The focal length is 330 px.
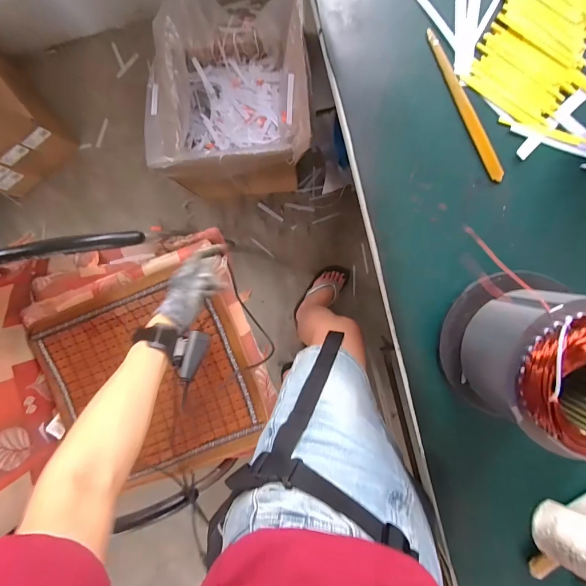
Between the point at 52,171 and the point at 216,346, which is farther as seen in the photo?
the point at 52,171

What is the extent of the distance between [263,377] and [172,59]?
0.76 metres

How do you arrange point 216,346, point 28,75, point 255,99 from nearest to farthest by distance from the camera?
point 216,346 → point 255,99 → point 28,75

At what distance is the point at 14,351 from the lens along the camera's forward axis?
2.225 feet

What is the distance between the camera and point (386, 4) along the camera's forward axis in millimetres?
434

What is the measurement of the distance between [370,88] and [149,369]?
473 millimetres

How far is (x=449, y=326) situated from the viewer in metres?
0.46

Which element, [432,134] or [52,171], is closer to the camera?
[432,134]

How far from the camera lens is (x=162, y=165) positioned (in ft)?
2.52

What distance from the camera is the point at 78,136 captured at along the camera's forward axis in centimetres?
117.6

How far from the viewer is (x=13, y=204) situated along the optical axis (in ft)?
3.96

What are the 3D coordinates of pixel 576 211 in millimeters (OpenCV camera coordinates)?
(388, -111, 454)

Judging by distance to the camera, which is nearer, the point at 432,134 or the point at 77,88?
the point at 432,134

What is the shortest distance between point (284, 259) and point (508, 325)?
2.924 ft

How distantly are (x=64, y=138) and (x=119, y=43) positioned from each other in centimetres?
37.8

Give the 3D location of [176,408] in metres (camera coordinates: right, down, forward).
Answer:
(-0.246, 0.245, 0.702)

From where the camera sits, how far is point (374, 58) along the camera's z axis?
1.467ft

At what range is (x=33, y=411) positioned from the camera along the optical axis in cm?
68.9

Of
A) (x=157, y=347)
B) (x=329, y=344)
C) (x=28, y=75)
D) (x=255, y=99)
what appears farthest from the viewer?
(x=28, y=75)

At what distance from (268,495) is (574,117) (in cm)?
60.4

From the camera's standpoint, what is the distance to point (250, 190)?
1.10m

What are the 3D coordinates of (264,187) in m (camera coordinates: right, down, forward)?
(-0.096, -0.352, 1.101)

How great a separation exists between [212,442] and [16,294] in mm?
505
